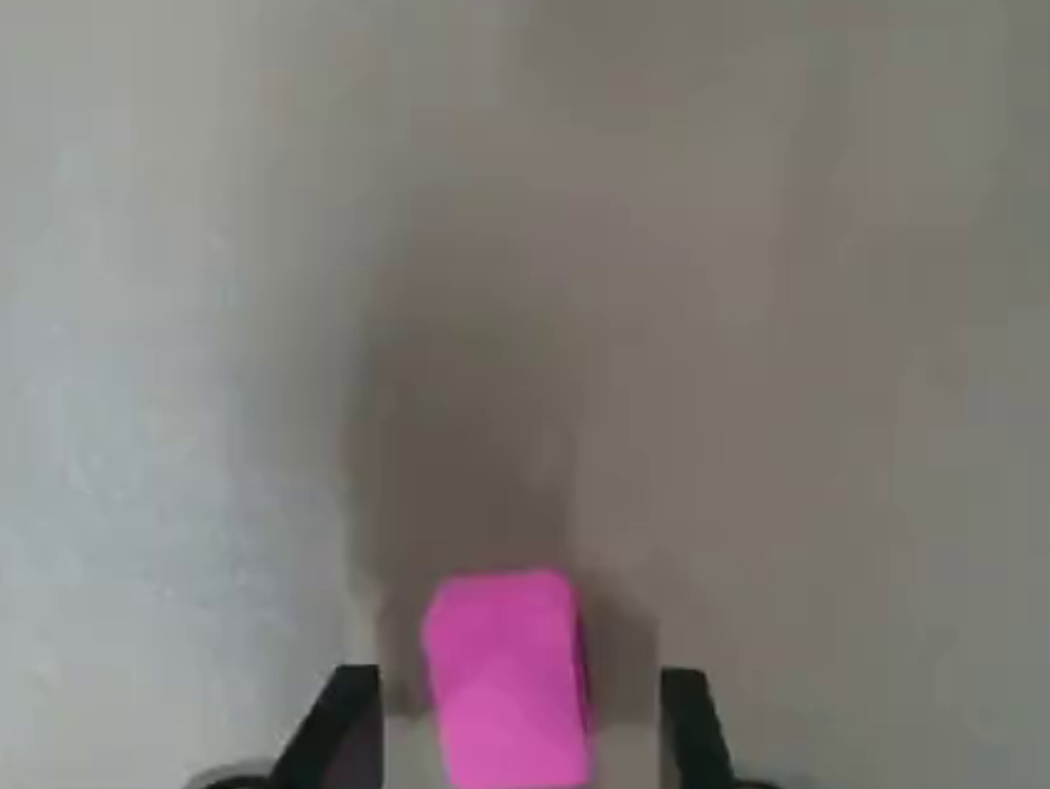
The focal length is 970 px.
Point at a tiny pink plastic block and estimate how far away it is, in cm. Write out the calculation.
Position in the image: (501, 633)
Edges: (432, 690), (584, 677)
Apparent size = √((584 - 432)² + (690 - 677)²) = 153 px
Physical size ≈ 2.4 cm
Depth = focal length × physical size / apparent size = 970 × 2.4 / 153 = 15.2 cm
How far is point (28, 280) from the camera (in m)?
0.156
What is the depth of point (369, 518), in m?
0.161
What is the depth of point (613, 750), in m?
0.167
